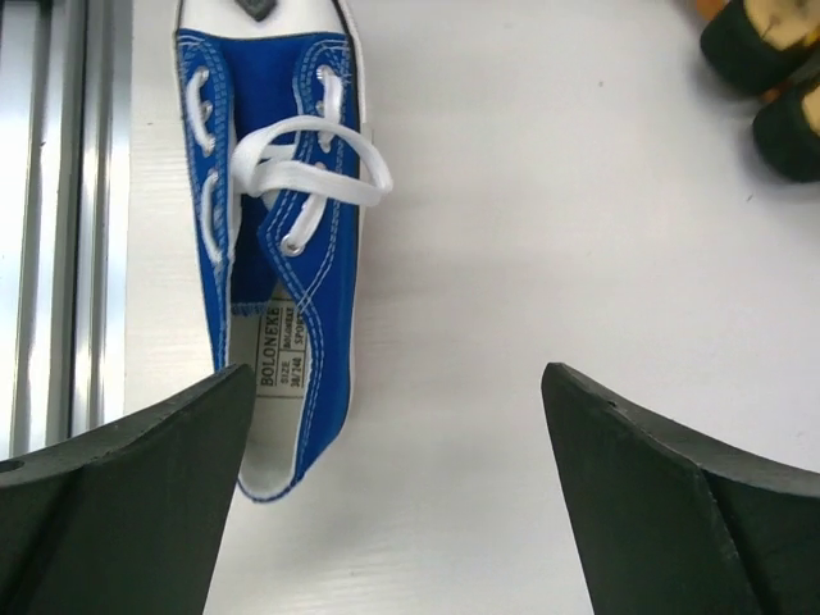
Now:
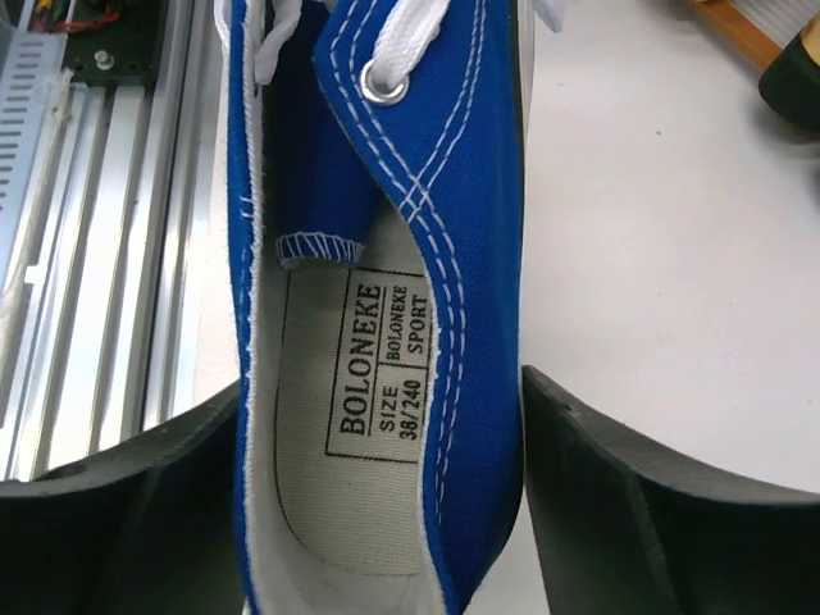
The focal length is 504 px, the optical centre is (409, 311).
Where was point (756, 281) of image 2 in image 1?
[678, 238]
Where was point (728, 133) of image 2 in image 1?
[668, 87]
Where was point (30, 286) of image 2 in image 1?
out of view
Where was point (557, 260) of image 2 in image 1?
[495, 211]
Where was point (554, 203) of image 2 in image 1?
[494, 151]
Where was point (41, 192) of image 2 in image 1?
out of view
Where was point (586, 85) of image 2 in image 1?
[534, 24]
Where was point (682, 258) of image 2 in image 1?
[613, 213]
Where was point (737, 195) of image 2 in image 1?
[669, 151]
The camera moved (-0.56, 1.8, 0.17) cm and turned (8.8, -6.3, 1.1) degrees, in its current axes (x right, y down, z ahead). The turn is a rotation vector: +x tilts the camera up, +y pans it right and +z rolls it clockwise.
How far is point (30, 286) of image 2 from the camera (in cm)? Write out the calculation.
In image 1: out of view, so can't triangulate
Estimated depth ~ 33.1 cm
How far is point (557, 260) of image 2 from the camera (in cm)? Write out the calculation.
In image 1: (495, 211)
Lens distortion: small
Corrected for the turn = (495, 211) rotated by (-8.8, 6.3, -1.1) degrees = (550, 286)
Shift in y = 286 - 260 = 26 px
Pixels from centre = 286 - 311 = -25 px
Depth = (focal length * move down - pixels from centre * move ahead) / shift = (504 * 1.8 - (-25) * 0.17) / 26 = (907.2 - (-4.25)) / 26 = 911.45 / 26 = 35.1 cm
